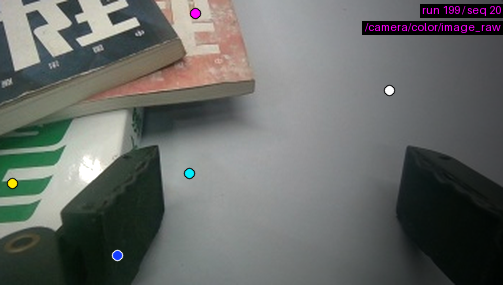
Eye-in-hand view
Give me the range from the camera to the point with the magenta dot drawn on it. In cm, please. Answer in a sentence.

The depth is 12.0 cm.

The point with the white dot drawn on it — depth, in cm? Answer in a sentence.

I'd estimate 13.0 cm.

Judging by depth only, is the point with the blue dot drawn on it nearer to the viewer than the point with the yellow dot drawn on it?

Yes

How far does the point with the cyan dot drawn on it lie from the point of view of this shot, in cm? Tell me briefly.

Close to 11.1 cm.

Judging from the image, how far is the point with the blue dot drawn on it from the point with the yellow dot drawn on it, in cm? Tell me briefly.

About 4.9 cm, straight-line.

